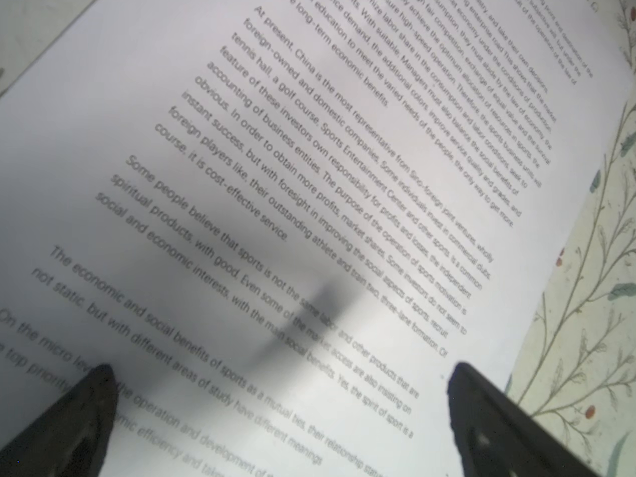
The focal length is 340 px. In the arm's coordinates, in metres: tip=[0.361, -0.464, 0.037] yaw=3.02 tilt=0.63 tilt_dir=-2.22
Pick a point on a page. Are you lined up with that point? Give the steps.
Page: pixel (262, 199)
Going straight down, the gripper lands at: (257, 357)
Error right in the picture ≈ 0.001 m
Error up in the picture ≈ 0.048 m
Picture right, in the arm's axes = (cos(yaw), sin(yaw)) = (cos(3.02), sin(3.02)) = (-0.993, 0.121)
Picture up, in the arm's axes = (-sin(yaw), cos(yaw)) = (-0.121, -0.993)
Move = error right × picture right + error up × picture up = 0.001 × (-0.993, 0.121) + 0.048 × (-0.121, -0.993) = (-0.007, -0.048) m
New position = tip + move = (0.361, -0.464) + (-0.007, -0.048) = (0.354, -0.512) m
Length of the move = √((-0.007)² + (-0.048)²) = 0.049 m
Lined up (within 0.02 m)? 0.049 ≥ 0.02, so no
